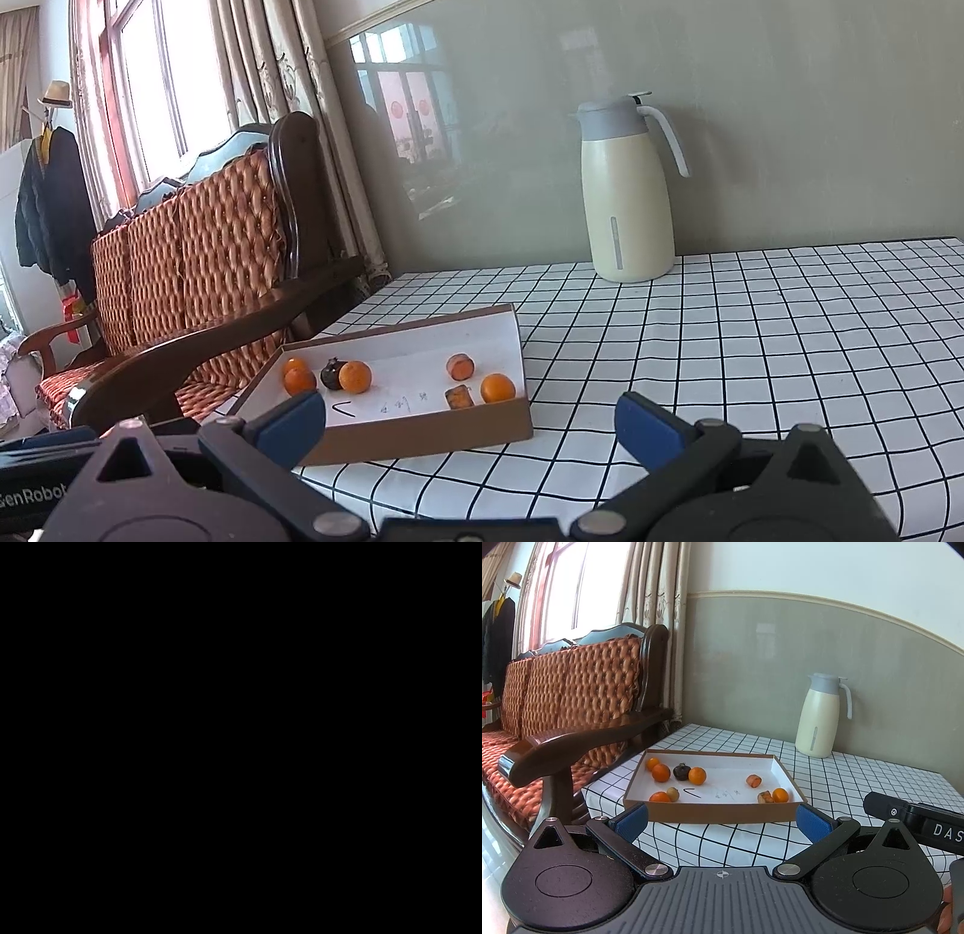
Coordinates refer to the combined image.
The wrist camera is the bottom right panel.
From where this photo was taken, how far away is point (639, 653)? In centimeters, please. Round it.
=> 74 centimeters.
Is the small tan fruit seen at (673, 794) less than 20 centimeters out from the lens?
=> No.
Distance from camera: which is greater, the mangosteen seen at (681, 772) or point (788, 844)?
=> The mangosteen seen at (681, 772).
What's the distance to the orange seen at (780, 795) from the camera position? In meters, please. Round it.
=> 0.44 meters.
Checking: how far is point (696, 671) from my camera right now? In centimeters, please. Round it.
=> 88 centimeters.
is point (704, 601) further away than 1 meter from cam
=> No.
